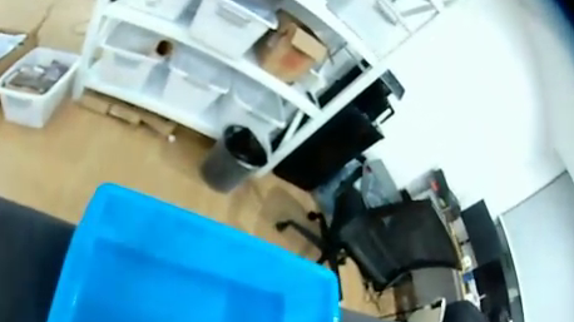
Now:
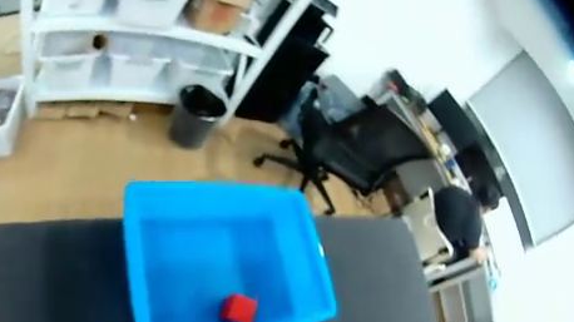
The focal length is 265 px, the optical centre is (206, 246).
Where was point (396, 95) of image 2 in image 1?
[434, 196]
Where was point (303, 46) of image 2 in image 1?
[361, 121]
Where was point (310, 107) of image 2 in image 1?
[350, 185]
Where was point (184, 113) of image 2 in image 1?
[224, 152]
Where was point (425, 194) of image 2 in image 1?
[437, 304]
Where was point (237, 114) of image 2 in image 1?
[275, 171]
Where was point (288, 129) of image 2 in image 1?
[321, 202]
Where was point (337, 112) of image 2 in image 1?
[374, 198]
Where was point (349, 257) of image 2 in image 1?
out of view
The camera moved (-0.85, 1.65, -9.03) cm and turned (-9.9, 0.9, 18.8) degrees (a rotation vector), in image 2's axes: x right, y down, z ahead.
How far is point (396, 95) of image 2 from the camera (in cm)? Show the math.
Match in image 1: (434, 196)
Lens distortion: too large to triangulate
Depth by eye ≈ 158.2 cm
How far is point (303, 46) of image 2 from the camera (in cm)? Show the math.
Match in image 1: (361, 121)
Lens distortion: too large to triangulate
Depth by eye ≈ 107.4 cm
